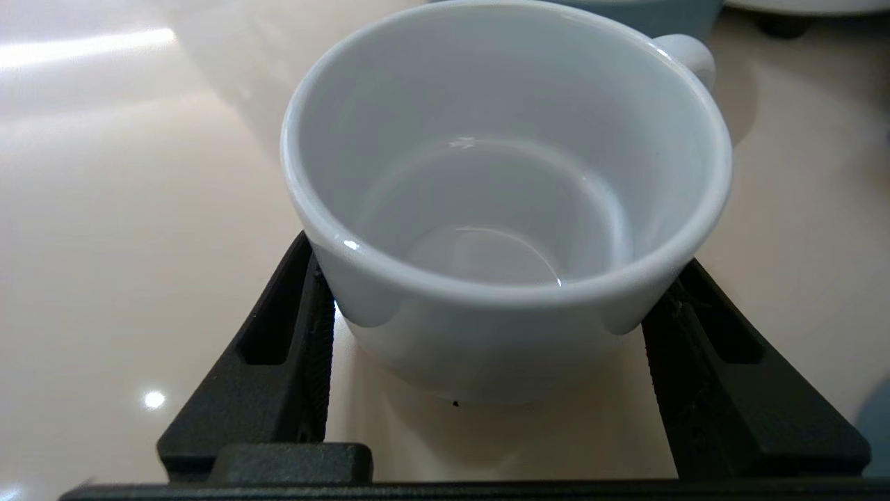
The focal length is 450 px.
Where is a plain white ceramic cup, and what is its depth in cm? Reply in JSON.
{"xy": [508, 150], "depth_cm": 12.3}
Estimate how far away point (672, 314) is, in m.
0.087
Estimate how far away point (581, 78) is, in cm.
10.5
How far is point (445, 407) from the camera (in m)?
0.135
